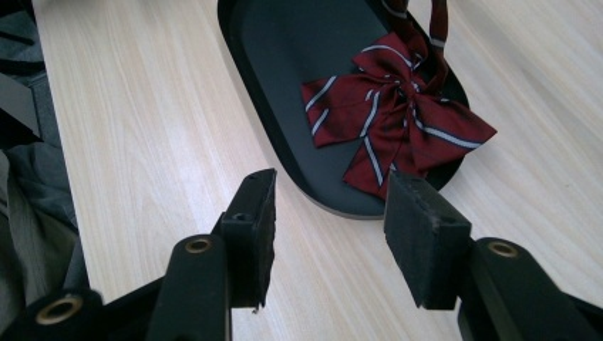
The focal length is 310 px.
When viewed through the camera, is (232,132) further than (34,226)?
No

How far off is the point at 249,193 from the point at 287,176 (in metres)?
0.186

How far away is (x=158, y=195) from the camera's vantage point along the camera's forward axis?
0.282 m

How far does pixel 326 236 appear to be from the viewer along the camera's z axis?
0.252 m

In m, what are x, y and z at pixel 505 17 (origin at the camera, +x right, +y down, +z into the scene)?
(0.192, -0.143, 0.287)

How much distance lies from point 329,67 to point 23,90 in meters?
1.410

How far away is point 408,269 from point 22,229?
43.3 centimetres

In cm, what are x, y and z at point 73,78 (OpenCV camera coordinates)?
(-25.0, -10.1, 33.7)

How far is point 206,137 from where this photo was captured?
29.3 centimetres

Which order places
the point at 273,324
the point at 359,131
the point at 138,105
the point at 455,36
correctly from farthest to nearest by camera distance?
the point at 138,105
the point at 455,36
the point at 359,131
the point at 273,324

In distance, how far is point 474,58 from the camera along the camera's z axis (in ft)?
0.917

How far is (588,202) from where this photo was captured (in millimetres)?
233

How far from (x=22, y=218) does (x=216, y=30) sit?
0.308m

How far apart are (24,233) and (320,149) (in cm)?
34.7

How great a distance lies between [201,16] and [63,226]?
1.010ft

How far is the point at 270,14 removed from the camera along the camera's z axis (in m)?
0.322

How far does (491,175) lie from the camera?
248 mm

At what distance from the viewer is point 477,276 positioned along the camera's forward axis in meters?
0.063

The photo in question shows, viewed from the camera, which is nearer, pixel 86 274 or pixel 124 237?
pixel 124 237

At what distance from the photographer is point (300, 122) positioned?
282mm

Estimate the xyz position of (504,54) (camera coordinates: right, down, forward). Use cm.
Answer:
(18.3, -10.4, 27.7)

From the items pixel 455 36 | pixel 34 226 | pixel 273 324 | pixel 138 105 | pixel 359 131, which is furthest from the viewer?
pixel 34 226
